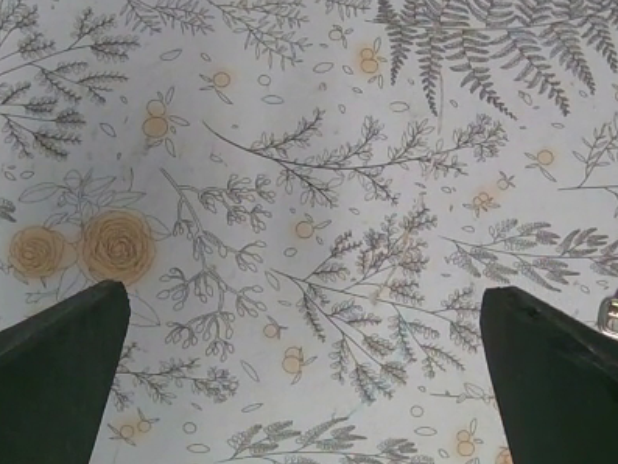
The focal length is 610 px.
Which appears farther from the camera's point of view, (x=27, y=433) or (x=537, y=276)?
(x=537, y=276)

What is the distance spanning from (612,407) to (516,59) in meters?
0.271

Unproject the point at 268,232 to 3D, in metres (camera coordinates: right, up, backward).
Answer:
(-0.021, 0.000, -0.313)

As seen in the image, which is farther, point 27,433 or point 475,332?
point 475,332

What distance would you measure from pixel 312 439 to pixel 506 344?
19.9cm

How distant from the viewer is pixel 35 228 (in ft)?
1.011

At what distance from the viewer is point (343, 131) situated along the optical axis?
317mm

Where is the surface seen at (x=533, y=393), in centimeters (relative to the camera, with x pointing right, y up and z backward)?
(4.4, -3.2, -11.8)

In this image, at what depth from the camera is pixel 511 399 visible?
0.437 ft

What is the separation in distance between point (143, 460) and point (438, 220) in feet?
0.635

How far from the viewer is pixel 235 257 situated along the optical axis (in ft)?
1.023

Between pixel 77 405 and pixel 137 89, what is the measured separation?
226 mm

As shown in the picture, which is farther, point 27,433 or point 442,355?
point 442,355

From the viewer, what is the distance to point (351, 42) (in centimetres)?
31.8

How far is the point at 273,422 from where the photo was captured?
0.310 m

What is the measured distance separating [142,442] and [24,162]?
0.507 ft

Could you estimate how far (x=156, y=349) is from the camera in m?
0.309

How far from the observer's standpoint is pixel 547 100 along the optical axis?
322 mm

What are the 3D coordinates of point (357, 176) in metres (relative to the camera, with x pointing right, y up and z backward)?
(0.025, 0.029, -0.316)

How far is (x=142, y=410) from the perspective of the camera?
30.7 centimetres
